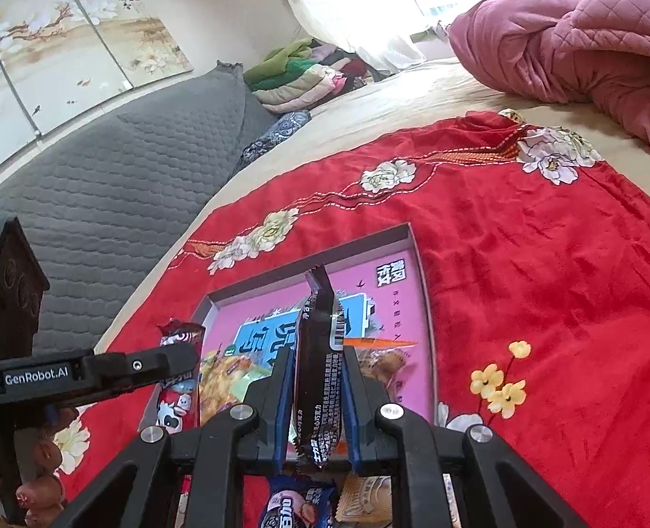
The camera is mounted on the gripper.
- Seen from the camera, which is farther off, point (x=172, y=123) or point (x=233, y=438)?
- Given point (x=172, y=123) and point (x=233, y=438), the farther one from the lens is point (x=172, y=123).
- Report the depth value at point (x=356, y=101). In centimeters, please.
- Point (x=356, y=101) appears at a camera distance of 118.5 centimeters.
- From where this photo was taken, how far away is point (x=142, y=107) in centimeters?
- In this image, the depth of point (x=142, y=107) is roughly 94.4 centimeters.
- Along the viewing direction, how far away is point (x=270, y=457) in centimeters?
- The scene depth at point (x=270, y=457) is 6.2 centimeters.
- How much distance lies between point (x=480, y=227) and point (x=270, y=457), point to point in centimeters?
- Measured point to point, point (x=480, y=227) and point (x=270, y=457) are 27.4 centimeters apart.
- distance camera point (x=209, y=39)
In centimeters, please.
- In camera coordinates, point (x=209, y=39) has a depth of 165.3 centimeters.
